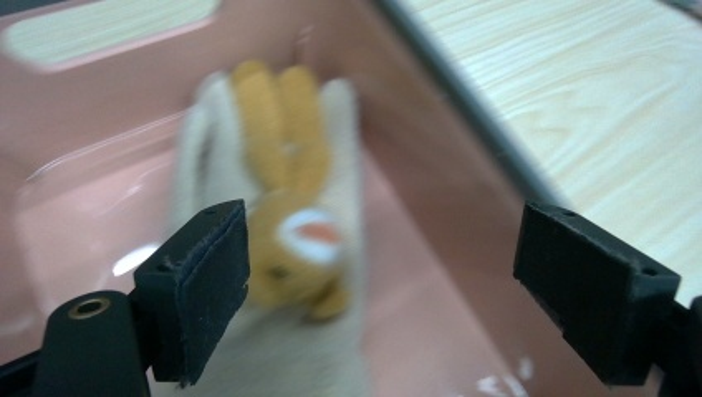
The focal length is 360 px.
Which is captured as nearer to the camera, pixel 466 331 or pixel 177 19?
pixel 466 331

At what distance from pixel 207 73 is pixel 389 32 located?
10.3 centimetres

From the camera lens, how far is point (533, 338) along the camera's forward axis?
159mm

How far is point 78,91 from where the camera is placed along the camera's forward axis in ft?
0.54

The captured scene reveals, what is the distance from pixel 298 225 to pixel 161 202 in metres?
0.09

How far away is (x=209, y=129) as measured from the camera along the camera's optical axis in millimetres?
173

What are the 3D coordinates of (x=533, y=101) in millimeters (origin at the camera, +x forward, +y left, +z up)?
(247, -126, 67)

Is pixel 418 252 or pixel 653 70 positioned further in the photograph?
pixel 653 70

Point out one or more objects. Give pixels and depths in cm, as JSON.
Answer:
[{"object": "gloves", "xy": [285, 205], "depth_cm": 14.7}]

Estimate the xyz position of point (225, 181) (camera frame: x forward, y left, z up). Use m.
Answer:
(0.162, 0.056, 0.008)

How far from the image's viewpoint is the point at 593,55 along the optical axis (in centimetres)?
27.3

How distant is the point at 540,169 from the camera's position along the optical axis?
228 millimetres

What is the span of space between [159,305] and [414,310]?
0.15m

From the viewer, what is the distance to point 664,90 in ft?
0.88

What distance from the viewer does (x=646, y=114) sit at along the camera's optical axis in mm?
258

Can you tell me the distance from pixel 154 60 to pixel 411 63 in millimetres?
123

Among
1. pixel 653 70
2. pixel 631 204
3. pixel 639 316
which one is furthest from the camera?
pixel 653 70

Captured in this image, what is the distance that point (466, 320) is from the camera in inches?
7.42
